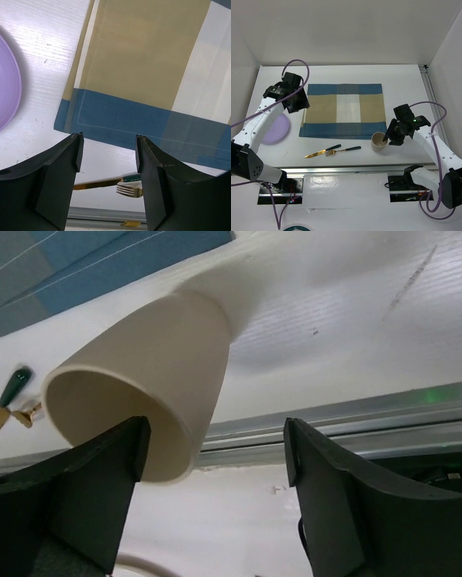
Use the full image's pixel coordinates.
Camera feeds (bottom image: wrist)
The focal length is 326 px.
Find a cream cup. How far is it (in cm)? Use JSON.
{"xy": [147, 385], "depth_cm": 12.3}
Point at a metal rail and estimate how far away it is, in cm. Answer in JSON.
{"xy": [353, 426], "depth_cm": 24.7}
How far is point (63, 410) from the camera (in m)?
0.16
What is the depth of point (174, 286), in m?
0.21
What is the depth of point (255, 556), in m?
0.41
